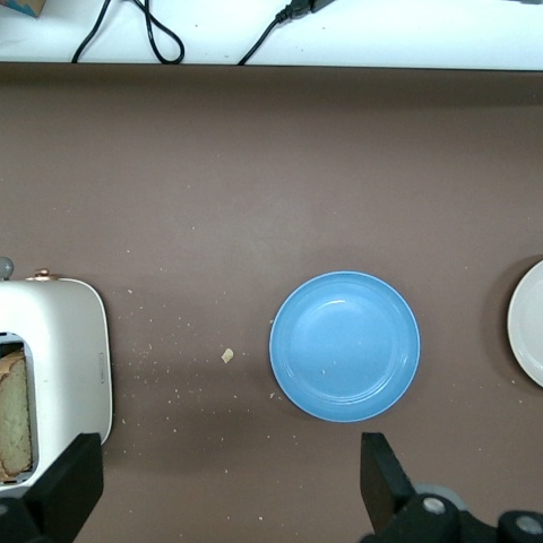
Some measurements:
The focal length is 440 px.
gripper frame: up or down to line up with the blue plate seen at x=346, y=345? down
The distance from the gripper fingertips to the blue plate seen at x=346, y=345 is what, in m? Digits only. 0.45
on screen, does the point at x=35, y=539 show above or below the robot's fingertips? Below.
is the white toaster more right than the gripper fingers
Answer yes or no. No.
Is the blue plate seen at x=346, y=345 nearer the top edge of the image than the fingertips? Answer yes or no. Yes.
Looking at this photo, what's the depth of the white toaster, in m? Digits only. 0.46
